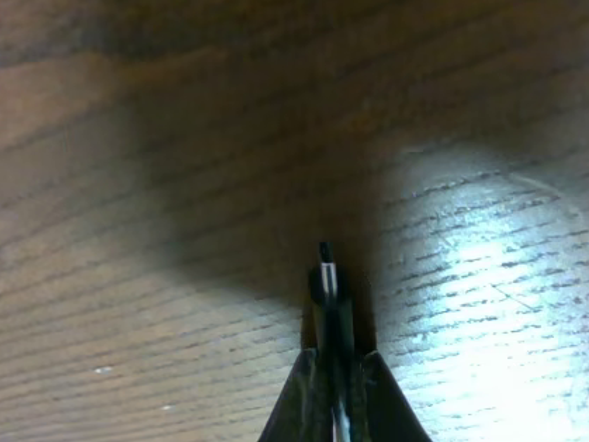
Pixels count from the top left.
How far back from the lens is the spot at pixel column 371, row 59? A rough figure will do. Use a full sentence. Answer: The depth at the spot at pixel column 371, row 59 is 64 mm.
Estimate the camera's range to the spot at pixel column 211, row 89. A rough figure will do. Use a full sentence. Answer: The z-distance from the camera to the spot at pixel column 211, row 89 is 70 mm.
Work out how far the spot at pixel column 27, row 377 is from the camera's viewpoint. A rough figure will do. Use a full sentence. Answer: Along the camera's viewing axis, the spot at pixel column 27, row 377 is 113 mm out.
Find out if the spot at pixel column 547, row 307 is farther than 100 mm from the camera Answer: Nope
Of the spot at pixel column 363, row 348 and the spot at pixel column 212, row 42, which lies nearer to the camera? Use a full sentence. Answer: In this photo, of the spot at pixel column 363, row 348 and the spot at pixel column 212, row 42, the one closer to the camera is the spot at pixel column 212, row 42.
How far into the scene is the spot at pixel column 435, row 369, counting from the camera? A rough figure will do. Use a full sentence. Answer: The spot at pixel column 435, row 369 appears at a camera distance of 92 mm.
